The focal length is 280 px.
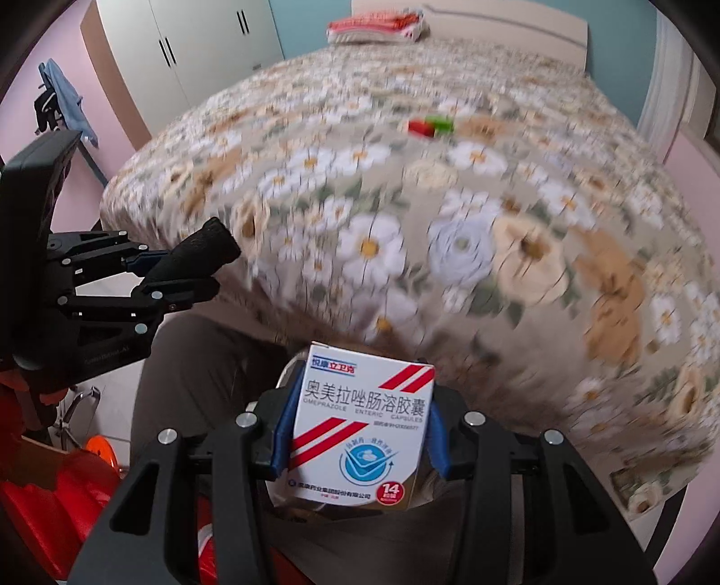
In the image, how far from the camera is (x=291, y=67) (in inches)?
38.74

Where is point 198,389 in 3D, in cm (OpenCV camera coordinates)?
(-22.0, 12.0, 30.4)

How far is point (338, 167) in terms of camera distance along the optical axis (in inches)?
12.86

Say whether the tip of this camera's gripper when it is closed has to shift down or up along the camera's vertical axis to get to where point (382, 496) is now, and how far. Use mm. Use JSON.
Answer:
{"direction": "down", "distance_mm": 32}

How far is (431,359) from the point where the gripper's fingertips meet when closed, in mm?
156

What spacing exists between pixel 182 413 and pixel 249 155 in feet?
1.36

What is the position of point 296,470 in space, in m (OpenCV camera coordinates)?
(-0.023, 0.059, 0.079)

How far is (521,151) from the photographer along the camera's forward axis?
320 mm

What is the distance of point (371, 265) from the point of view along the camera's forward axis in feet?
0.86

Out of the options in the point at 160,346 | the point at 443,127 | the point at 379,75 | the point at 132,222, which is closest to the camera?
the point at 160,346

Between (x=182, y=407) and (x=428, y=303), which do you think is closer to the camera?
(x=428, y=303)

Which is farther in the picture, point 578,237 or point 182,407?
point 182,407

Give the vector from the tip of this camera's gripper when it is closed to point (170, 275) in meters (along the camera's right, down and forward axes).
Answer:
(-0.124, -0.052, 0.014)

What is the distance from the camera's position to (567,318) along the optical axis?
195 mm

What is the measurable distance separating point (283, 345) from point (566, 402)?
0.66 m

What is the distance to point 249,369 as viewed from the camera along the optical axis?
0.42 m

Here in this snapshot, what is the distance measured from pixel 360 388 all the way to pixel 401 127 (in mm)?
423

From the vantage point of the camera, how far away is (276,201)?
12.53 inches

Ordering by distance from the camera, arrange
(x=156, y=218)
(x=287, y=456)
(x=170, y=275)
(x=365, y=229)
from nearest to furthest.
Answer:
(x=287, y=456) → (x=170, y=275) → (x=365, y=229) → (x=156, y=218)

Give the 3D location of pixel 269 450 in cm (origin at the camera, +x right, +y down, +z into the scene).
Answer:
(-2.8, 4.4, 6.9)

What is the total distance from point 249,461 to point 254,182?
14.76 inches

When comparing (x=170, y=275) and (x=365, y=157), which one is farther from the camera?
(x=365, y=157)

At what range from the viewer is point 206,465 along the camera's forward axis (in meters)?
0.06

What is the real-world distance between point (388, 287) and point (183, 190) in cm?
42.0

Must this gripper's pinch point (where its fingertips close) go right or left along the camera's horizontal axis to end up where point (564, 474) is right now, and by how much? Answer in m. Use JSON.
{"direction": "right", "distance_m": 0.054}

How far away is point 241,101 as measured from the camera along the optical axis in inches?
27.53

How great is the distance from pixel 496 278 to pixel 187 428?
38.1cm
